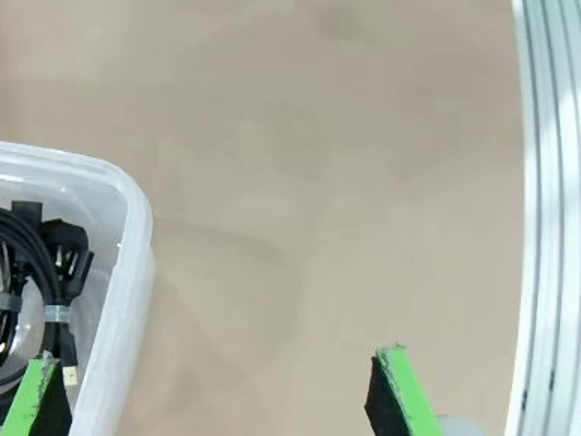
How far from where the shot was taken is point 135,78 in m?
0.47

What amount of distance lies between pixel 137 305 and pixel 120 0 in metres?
0.34

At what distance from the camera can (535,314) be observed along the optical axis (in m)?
0.53

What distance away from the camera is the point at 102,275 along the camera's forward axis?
39.2cm

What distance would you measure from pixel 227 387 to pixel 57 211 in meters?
0.18

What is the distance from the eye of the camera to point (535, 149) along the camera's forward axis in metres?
0.60

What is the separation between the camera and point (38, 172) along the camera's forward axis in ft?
1.05

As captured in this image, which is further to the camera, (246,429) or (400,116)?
(400,116)

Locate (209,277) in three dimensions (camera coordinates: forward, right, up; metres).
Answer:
(0.401, -0.060, -0.044)

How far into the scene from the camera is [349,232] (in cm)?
41.2

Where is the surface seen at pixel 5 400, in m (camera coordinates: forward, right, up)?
(0.326, -0.195, -0.128)

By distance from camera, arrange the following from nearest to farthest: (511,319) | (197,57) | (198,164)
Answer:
1. (511,319)
2. (198,164)
3. (197,57)

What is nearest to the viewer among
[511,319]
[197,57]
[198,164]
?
[511,319]

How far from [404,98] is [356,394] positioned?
0.805ft

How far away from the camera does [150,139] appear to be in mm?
443

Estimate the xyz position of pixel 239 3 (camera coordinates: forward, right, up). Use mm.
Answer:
(494, -45, 205)

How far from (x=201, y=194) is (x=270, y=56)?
14.4 centimetres

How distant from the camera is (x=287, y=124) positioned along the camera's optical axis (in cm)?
44.5

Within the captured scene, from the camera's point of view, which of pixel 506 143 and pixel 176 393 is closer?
pixel 176 393

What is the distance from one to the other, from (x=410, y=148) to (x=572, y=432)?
1.134 feet

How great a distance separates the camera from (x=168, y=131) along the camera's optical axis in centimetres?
44.6

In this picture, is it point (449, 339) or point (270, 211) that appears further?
point (270, 211)

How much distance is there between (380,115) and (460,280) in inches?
5.92
